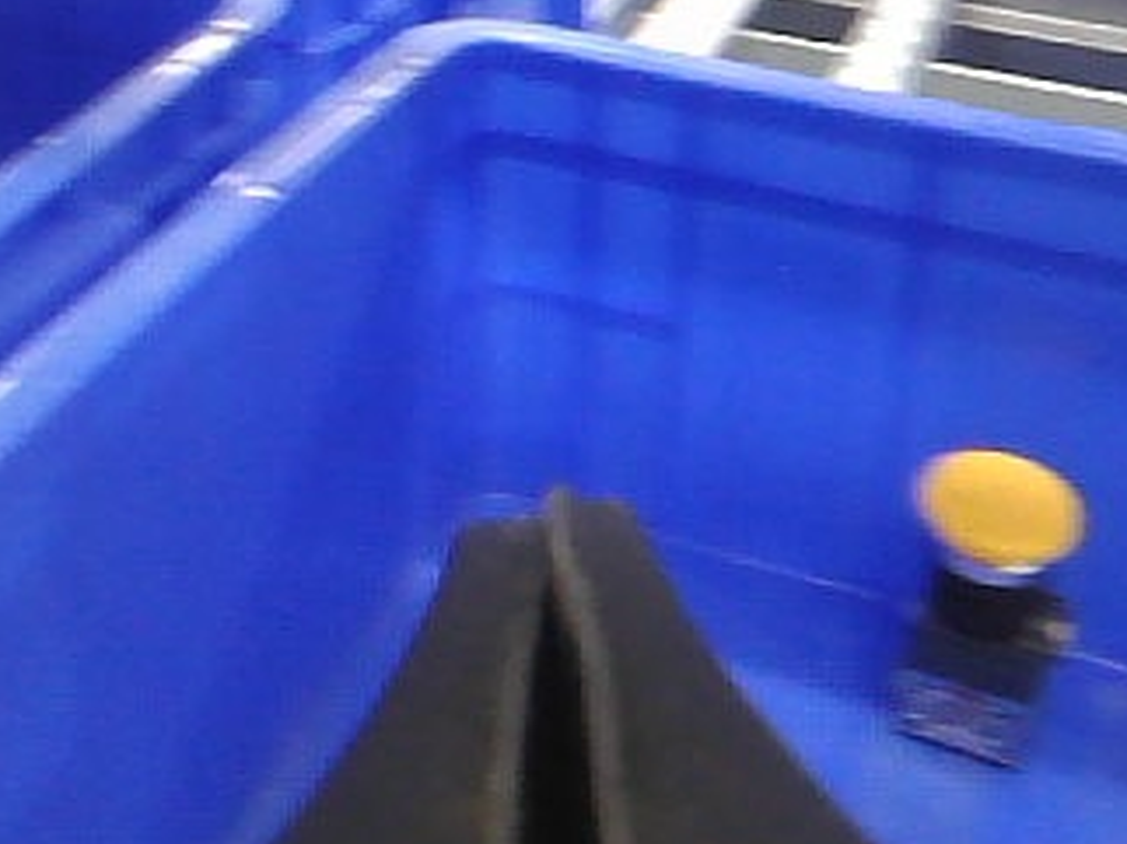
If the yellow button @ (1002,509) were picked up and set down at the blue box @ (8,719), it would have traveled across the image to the left.
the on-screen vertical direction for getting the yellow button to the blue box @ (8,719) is down
